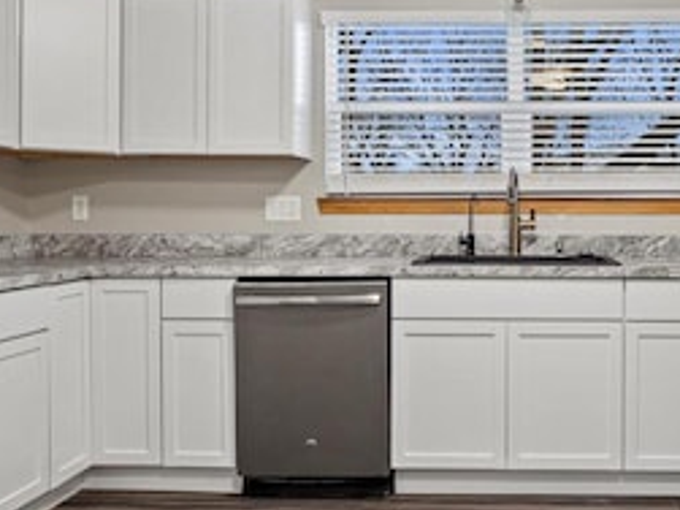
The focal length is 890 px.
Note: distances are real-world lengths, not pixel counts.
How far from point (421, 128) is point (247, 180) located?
2.82 feet

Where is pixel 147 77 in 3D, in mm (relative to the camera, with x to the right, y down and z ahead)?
(-829, -795, 4135)

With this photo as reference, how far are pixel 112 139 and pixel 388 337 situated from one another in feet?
5.04

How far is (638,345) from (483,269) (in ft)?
2.26

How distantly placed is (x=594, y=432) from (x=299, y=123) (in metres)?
1.86

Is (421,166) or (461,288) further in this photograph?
(421,166)

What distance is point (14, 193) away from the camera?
178 inches

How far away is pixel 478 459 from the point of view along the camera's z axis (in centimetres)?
359

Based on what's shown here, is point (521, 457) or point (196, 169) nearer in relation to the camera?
point (521, 457)

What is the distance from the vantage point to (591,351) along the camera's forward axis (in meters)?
3.49

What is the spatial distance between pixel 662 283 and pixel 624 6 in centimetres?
142

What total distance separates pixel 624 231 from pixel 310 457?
5.68 ft

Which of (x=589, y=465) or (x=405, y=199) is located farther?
(x=405, y=199)

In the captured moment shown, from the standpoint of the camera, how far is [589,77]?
407cm

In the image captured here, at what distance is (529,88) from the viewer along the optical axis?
13.6 ft

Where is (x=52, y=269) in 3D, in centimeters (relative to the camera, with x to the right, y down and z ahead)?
(-107, 5, 368)

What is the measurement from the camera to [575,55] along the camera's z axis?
408 cm

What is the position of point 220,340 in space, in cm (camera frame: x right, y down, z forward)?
(-46, 34, 378)

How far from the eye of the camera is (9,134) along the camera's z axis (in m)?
3.90

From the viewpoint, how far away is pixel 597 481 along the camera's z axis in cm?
355

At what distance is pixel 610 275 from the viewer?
11.3 feet
